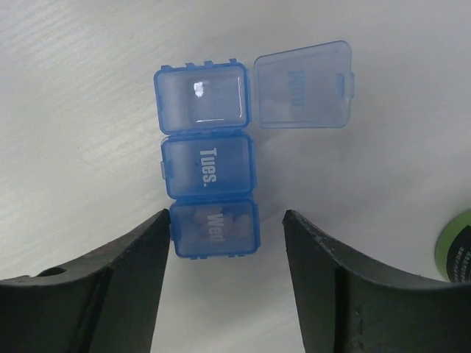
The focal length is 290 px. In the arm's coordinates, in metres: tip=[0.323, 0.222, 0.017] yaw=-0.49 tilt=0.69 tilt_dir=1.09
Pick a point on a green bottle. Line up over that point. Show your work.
Green bottle: pixel (453, 243)
Spot straight below the gripper: (228, 218)
Offset right in the image ≈ 0.113 m
Offset up in the image ≈ -0.009 m
Image right, in the arm's axes = (cos(yaw), sin(yaw)) = (cos(-0.49), sin(-0.49)) = (0.882, -0.471)
Image up, in the arm's axes = (-sin(yaw), cos(yaw)) = (0.471, 0.882)
Move = offset right × image right + offset up × image up = 0.113 × (0.882, -0.471) + (-0.009) × (0.471, 0.882) = (0.095, -0.061) m
Goal = tip + move = (0.323, 0.222) + (0.095, -0.061) = (0.418, 0.161) m
Distance to move = √(0.095² + (-0.061)²) = 0.113 m
Already lined up (within 0.02 m)? 0.113 ≥ 0.02, so no
